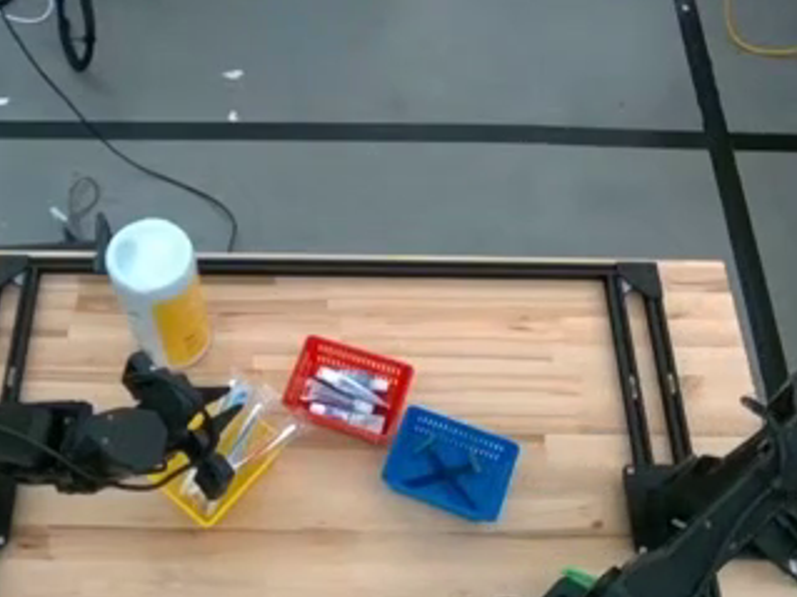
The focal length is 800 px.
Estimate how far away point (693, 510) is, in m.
0.904
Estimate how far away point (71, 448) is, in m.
0.765
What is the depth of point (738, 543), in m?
0.637
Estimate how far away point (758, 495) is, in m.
0.635
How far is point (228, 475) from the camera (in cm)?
82.9
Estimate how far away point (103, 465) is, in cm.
74.4
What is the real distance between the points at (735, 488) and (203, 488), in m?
0.504
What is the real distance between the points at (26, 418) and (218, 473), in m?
0.198
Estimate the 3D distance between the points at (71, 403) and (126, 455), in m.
0.104
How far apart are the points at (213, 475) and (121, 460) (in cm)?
13.0
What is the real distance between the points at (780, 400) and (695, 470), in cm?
23.5
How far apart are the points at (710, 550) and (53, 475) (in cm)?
57.9
